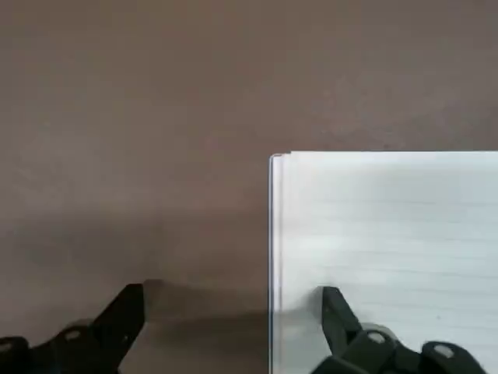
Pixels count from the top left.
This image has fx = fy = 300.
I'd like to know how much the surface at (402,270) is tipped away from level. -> about 1 degree
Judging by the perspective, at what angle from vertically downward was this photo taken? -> about 2 degrees
